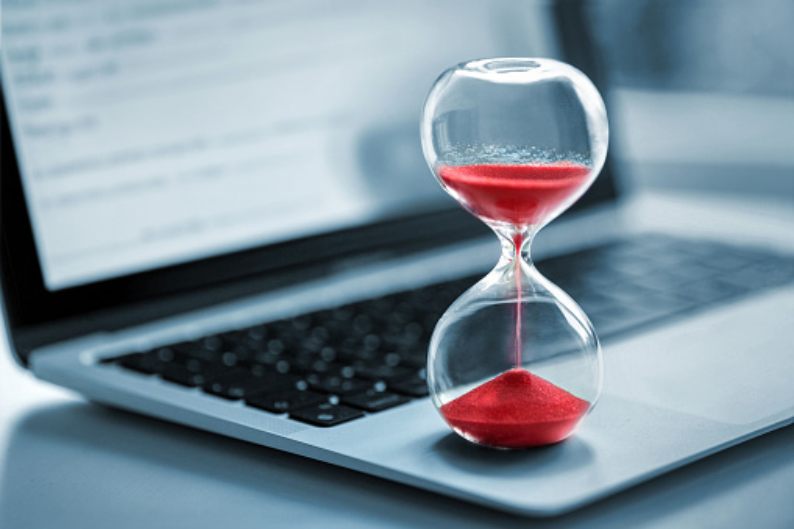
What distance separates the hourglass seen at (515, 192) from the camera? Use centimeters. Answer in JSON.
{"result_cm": 48}
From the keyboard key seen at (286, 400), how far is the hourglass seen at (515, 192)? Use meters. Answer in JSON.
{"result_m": 0.11}
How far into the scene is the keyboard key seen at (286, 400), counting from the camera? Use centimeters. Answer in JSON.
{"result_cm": 54}
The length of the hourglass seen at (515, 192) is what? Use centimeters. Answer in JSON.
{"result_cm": 11}
